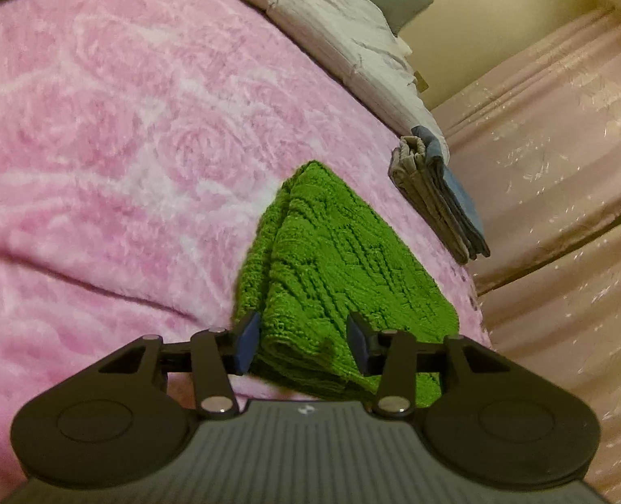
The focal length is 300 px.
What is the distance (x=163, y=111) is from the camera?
0.233 meters

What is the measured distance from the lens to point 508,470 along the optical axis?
3.5cm

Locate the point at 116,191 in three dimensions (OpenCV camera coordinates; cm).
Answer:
(-12.7, -3.9, 16.6)

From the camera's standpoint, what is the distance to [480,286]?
1.231 metres

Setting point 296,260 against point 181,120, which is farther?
point 181,120

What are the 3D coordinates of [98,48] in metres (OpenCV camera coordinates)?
(-0.206, -0.198, 0.188)

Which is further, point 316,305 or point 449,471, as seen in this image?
point 316,305

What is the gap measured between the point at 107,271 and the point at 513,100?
1994 millimetres

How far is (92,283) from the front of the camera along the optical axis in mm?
128

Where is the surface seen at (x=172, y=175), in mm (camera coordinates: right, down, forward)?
(-108, -60, 214)

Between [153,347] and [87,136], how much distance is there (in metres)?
0.173

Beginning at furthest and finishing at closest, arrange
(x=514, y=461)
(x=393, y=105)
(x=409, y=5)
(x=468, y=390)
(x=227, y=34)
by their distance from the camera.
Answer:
(x=409, y=5)
(x=393, y=105)
(x=227, y=34)
(x=468, y=390)
(x=514, y=461)

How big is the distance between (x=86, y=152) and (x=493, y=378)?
0.797ft

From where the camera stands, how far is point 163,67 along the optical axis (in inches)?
9.98

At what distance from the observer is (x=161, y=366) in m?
0.082

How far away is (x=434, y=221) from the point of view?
0.639m

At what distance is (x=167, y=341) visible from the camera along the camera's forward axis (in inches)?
5.82

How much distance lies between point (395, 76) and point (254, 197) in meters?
0.983

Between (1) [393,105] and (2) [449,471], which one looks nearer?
(2) [449,471]

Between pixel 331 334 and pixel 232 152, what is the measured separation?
20.3 cm

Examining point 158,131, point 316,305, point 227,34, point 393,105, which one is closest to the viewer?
point 316,305

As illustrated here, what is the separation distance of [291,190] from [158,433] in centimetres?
23.6

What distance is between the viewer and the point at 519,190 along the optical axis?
121.2cm
